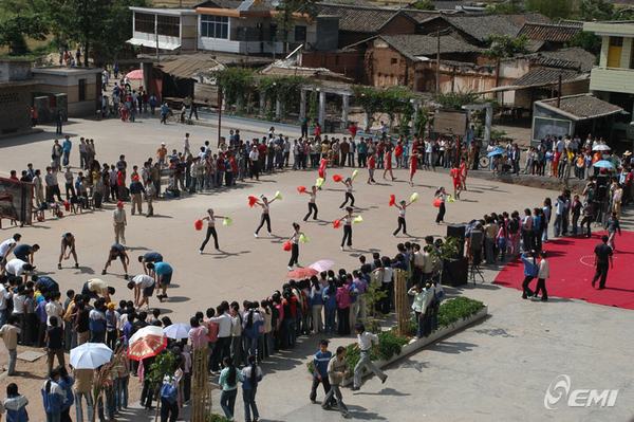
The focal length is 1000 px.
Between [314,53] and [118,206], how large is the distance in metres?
35.6

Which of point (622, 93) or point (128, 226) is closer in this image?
point (128, 226)

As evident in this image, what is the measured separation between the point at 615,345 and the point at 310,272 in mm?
6307

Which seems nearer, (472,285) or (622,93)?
(472,285)

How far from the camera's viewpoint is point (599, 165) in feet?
104

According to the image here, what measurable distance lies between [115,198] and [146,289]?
1097 cm

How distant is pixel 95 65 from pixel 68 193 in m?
32.5

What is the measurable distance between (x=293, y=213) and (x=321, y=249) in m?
4.03

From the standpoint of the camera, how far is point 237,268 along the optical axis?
79.2 ft

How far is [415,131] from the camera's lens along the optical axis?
42469mm

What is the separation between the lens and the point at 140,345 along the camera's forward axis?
15844 millimetres

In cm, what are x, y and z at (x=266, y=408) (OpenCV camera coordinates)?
(-82, 323, 1633)

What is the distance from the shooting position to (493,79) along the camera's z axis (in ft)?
172

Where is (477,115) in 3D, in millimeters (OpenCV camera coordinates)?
(7079, -4205, 44125)

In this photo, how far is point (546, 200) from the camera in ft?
90.0

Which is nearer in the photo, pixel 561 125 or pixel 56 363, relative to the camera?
pixel 56 363

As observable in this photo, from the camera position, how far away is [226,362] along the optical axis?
1535cm

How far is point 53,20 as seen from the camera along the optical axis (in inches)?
2194

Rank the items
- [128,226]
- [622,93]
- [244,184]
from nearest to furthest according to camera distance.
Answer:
1. [128,226]
2. [244,184]
3. [622,93]

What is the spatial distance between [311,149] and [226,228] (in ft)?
32.9

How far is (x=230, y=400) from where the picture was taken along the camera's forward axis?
1547 cm

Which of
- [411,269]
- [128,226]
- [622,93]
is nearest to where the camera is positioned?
[411,269]

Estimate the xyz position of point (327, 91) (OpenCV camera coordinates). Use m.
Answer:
(0.46, -5.41, 45.25)
